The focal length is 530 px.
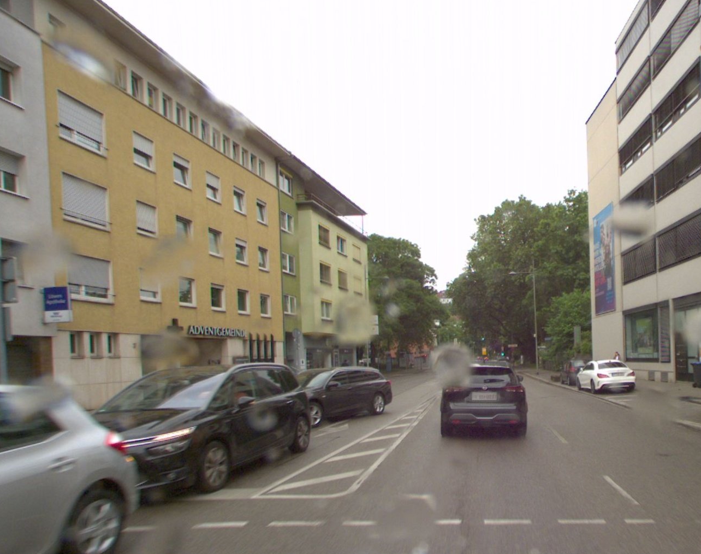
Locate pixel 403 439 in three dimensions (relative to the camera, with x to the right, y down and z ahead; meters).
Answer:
(1.14, 3.40, 11.05)

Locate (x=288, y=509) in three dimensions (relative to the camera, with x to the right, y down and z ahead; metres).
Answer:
(-0.70, 2.67, 6.18)

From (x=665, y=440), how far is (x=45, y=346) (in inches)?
815

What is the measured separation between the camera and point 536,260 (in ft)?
220

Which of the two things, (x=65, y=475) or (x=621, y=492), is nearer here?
(x=65, y=475)

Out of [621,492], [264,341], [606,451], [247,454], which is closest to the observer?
[621,492]

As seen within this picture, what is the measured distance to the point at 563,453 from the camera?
8.67 m

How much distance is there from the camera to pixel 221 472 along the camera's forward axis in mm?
7114

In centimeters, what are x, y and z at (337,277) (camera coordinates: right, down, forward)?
(-66, 19, 4527)

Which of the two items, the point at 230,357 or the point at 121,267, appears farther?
the point at 230,357

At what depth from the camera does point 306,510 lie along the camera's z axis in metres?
6.16

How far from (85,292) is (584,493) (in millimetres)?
22518

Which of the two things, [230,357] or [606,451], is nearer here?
[606,451]

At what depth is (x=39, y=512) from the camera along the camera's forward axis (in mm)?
4065

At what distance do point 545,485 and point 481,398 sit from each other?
10.8 feet

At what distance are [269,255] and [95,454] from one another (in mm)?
32582

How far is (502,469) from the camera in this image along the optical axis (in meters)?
7.69

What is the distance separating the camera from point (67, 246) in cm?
2317

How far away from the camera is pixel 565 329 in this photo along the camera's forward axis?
4486cm

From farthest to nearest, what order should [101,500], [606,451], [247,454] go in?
[606,451] → [247,454] → [101,500]

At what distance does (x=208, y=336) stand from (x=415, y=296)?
3617cm

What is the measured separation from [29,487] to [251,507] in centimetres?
290

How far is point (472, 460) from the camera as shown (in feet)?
28.3
